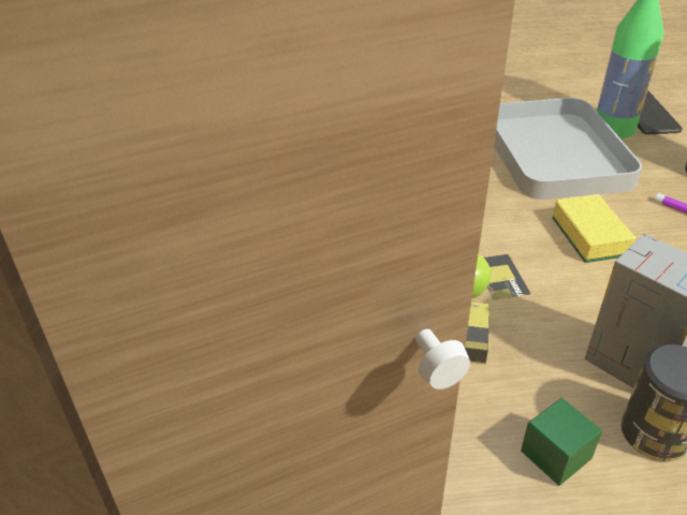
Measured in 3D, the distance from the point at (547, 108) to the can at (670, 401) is 74.8 cm.
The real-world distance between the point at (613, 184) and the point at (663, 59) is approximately 56.4 cm.
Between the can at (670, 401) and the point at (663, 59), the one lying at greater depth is the point at (663, 59).
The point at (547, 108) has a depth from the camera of 129.4 cm.
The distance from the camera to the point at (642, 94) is 119.4 cm.
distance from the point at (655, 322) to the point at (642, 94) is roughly 59.9 cm
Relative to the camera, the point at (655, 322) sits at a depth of 74.5 cm.
